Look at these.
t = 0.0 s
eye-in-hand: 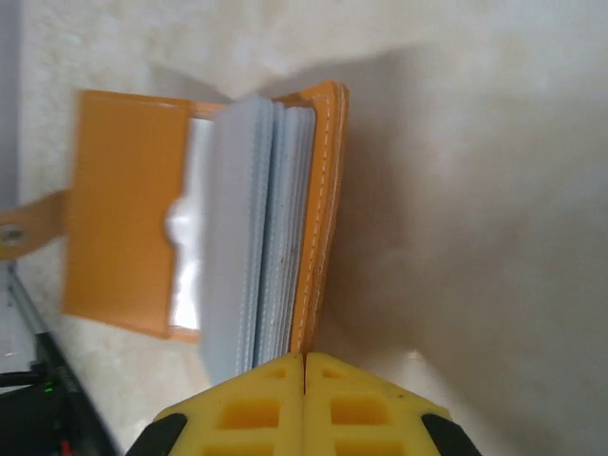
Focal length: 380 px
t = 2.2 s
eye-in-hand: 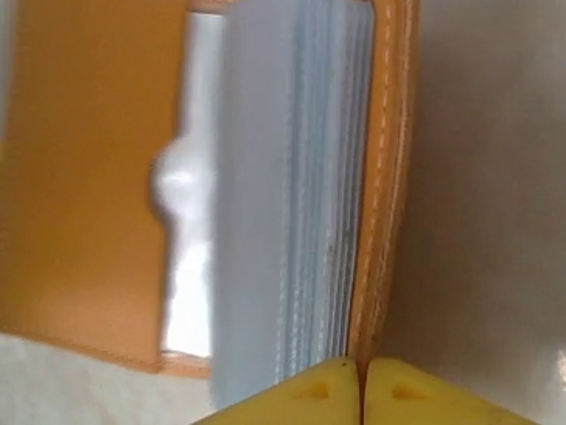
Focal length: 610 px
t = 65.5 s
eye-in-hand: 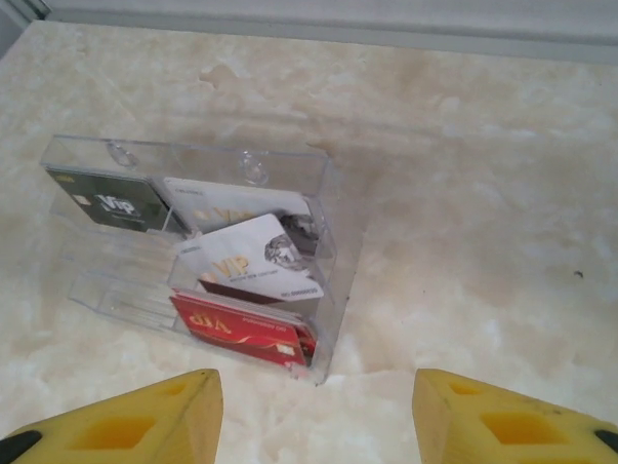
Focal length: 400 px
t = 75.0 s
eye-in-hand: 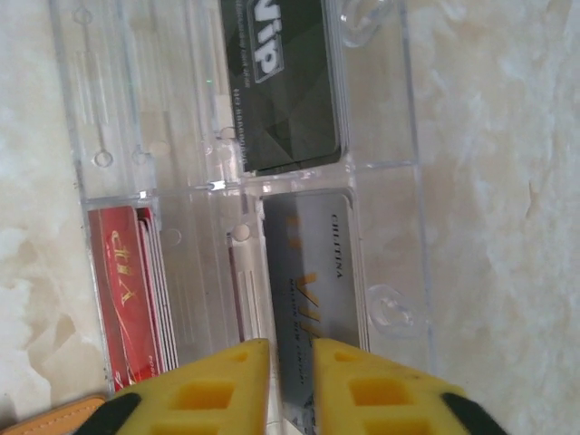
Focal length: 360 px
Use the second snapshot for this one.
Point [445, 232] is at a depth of one hundred nineteen millimetres.
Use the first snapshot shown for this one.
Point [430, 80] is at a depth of ninety-six millimetres.
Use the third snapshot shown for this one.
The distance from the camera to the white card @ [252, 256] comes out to two hundred nineteen millimetres.
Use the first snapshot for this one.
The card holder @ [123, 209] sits one hundred fifty-nine millimetres from the camera.
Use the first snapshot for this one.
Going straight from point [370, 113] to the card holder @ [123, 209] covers one hundred eleven millimetres.
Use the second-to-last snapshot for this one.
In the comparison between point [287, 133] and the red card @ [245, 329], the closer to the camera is the red card @ [245, 329].
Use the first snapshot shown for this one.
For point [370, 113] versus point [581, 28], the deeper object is point [370, 113].
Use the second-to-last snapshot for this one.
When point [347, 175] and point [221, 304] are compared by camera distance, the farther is point [347, 175].
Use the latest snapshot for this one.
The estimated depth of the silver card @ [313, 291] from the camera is one hundred eight millimetres.
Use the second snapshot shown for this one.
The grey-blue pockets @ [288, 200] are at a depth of one hundred two millimetres.
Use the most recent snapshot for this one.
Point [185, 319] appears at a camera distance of one hundred seventy-five millimetres.
